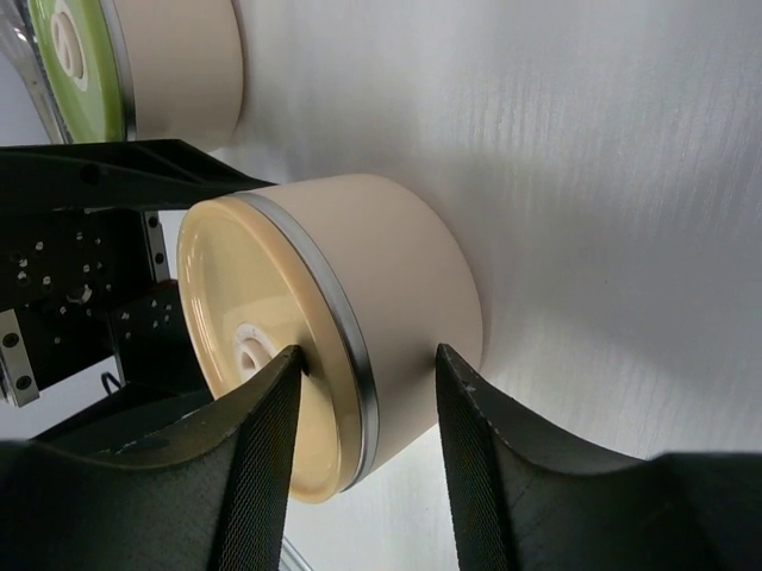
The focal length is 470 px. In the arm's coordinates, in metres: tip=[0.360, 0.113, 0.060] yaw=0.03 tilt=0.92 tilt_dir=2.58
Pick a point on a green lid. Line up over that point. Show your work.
Green lid: at (91, 106)
Going straight down, the gripper lands at: (465, 307)
Offset right in the picture ≈ -0.194 m
Offset up in the picture ≈ 0.068 m
Picture right, in the arm's axes = (cos(yaw), sin(yaw)) = (cos(0.03), sin(0.03)) = (1.000, 0.030)
Picture up, in the arm's axes = (-sin(yaw), cos(yaw)) = (-0.030, 1.000)
Move = offset right × picture right + offset up × picture up = -0.194 × (1.000, 0.030) + 0.068 × (-0.030, 1.000) = (-0.196, 0.062) m
New position = tip + move = (0.360, 0.113) + (-0.196, 0.062) = (0.164, 0.175) m
Length of the move = √((-0.196)² + 0.062²) = 0.206 m
Lined up already (within 0.02 m)? 0.206 ≥ 0.02, so no
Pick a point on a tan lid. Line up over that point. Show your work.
Tan lid: at (253, 300)
Going straight down, the gripper lands at: (465, 307)
Offset right in the picture ≈ -0.036 m
Offset up in the picture ≈ 0.012 m
Picture right, in the arm's axes = (cos(yaw), sin(yaw)) = (cos(0.03), sin(0.03)) = (1.000, 0.030)
Picture up, in the arm's axes = (-sin(yaw), cos(yaw)) = (-0.030, 1.000)
Move = offset right × picture right + offset up × picture up = -0.036 × (1.000, 0.030) + 0.012 × (-0.030, 1.000) = (-0.036, 0.011) m
New position = tip + move = (0.360, 0.113) + (-0.036, 0.011) = (0.324, 0.124) m
Length of the move = √((-0.036)² + 0.011²) = 0.038 m
Lined up already (within 0.02 m)? 0.038 ≥ 0.02, so no
